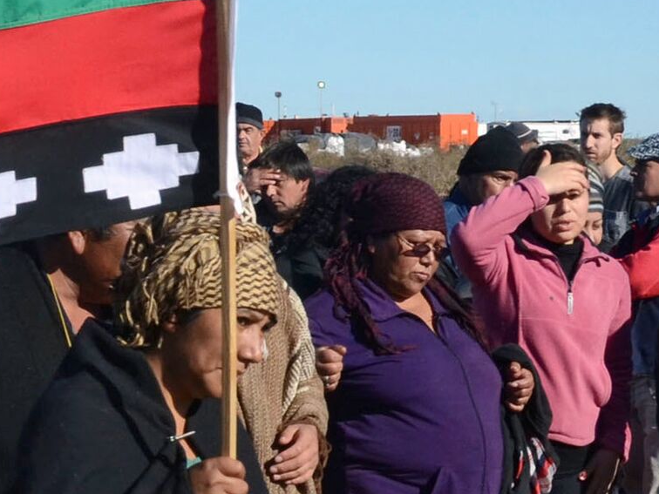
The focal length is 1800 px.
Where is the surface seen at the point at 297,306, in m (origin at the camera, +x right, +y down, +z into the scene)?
(-0.08, 0.15, 4.59)

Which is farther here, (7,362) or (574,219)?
(574,219)

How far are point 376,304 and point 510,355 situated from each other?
1.50 feet

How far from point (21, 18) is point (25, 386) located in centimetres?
74

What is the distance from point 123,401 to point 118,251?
26.8 inches

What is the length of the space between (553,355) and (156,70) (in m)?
2.56

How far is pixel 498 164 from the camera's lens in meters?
7.07

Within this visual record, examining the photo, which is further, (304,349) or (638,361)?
(638,361)

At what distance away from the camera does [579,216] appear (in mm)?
5913

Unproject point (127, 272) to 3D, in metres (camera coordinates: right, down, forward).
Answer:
(-0.37, 0.05, 3.32)

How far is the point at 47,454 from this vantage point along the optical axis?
3023 millimetres

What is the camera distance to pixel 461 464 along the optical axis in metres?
4.93

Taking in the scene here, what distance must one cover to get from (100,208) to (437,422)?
5.45ft

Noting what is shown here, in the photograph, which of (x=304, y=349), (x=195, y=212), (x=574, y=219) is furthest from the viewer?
(x=574, y=219)

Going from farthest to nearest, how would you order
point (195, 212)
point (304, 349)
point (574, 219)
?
point (574, 219)
point (304, 349)
point (195, 212)

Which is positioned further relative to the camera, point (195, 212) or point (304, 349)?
point (304, 349)

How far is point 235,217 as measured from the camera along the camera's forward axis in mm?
3294

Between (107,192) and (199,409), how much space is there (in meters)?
0.49

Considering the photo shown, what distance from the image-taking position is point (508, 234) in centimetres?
574

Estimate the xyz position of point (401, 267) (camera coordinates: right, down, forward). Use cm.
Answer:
(20, 6, 500)

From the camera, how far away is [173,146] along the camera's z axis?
3.50 metres

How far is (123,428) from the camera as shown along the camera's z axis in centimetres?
311

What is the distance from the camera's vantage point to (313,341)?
4.86 meters
